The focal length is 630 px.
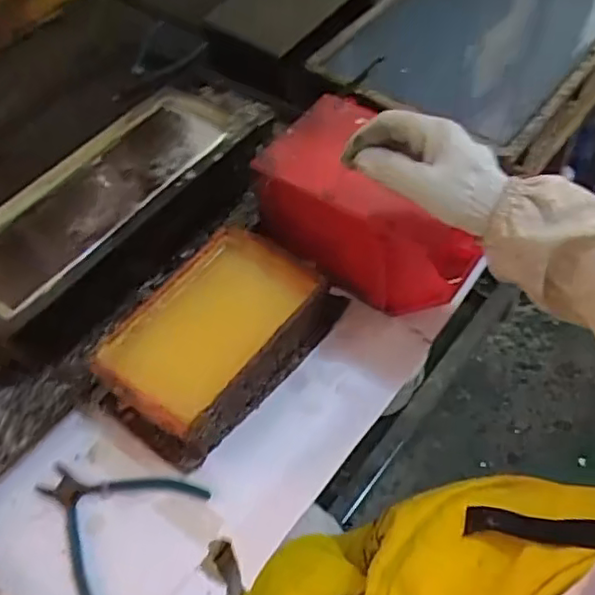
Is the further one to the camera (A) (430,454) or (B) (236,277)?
(A) (430,454)

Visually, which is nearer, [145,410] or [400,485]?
[145,410]

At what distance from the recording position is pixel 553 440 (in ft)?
4.38

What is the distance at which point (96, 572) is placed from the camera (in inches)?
20.24

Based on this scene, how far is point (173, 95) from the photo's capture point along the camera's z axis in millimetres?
728

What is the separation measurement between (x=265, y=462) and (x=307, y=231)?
23.1cm

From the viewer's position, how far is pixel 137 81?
89.5 centimetres

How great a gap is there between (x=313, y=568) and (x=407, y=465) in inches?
31.99

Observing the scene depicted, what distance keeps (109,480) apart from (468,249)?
1.272ft

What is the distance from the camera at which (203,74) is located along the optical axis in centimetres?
90.0

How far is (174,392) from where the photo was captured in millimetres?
542

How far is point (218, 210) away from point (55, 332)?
226 mm

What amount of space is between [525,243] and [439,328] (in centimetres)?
19.3

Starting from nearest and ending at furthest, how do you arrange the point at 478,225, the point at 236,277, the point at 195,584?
the point at 478,225 < the point at 195,584 < the point at 236,277

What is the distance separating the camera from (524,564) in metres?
0.47

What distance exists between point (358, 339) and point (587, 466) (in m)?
0.92

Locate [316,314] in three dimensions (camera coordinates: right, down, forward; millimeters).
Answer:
(19, 16, 609)

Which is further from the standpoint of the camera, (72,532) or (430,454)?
(430,454)

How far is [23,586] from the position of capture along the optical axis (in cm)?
50.9

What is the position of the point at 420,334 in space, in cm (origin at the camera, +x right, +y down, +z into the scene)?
(12.2, 3.7, 61.8)

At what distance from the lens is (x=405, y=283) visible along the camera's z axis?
58.5cm

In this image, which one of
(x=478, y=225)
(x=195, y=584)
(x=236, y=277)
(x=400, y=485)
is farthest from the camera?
(x=400, y=485)

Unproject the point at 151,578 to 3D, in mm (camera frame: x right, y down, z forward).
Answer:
(-118, 227, 511)
